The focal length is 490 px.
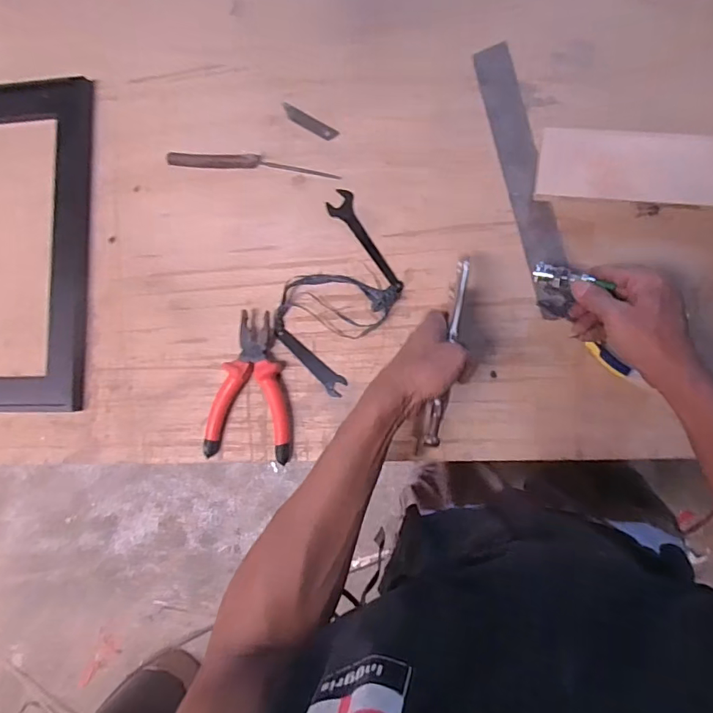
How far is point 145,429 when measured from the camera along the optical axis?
24.78 inches

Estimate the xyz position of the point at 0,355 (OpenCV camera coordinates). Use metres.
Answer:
(-0.504, -0.001, 0.693)

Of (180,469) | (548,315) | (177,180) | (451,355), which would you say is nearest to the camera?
(451,355)

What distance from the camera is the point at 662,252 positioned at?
1.835ft

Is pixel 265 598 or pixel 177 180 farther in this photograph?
pixel 177 180

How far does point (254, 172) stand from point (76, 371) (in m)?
0.350

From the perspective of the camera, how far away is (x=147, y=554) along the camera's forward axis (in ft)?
4.763

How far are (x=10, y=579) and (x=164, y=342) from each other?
4.361 ft

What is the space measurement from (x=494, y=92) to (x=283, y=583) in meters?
0.584

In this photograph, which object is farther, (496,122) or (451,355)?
(496,122)

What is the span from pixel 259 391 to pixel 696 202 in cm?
55.0

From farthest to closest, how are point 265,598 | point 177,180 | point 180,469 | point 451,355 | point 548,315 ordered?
point 180,469 → point 177,180 → point 548,315 → point 451,355 → point 265,598

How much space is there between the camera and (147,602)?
1.419 meters

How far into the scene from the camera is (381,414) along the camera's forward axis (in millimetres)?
424

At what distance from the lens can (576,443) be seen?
21.95 inches

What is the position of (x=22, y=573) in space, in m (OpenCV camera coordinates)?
(-0.999, 0.650, 1.464)

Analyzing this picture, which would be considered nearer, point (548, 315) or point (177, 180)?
point (548, 315)

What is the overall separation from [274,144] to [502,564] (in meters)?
0.551

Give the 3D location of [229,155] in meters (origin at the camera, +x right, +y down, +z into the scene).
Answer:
(-0.164, -0.260, 0.632)

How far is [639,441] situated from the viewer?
543 millimetres

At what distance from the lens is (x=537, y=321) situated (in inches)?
22.62

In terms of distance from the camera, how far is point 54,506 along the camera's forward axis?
1.496 metres

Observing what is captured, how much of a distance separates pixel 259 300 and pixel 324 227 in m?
0.124
